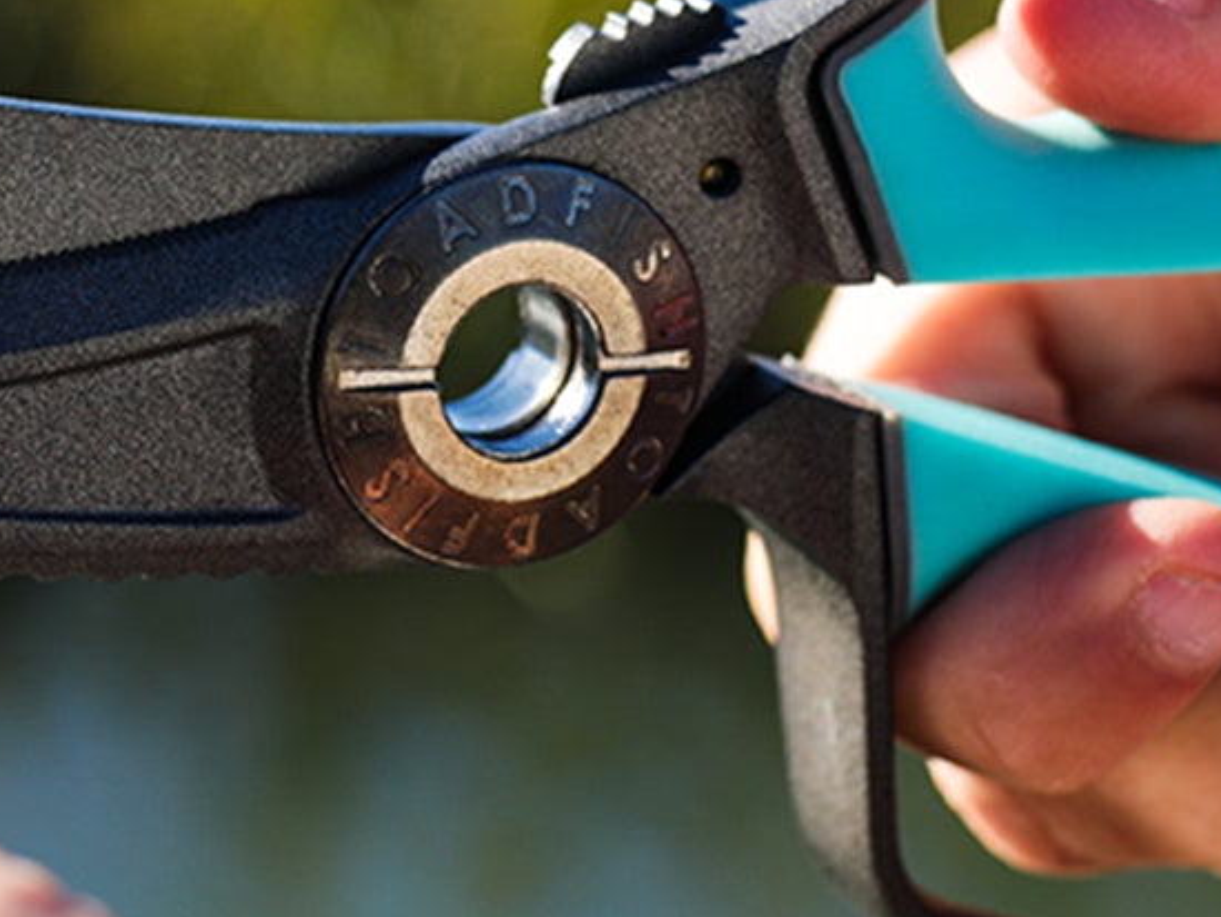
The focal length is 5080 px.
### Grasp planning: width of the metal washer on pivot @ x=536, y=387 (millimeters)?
30

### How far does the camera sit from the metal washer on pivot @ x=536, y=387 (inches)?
14.3

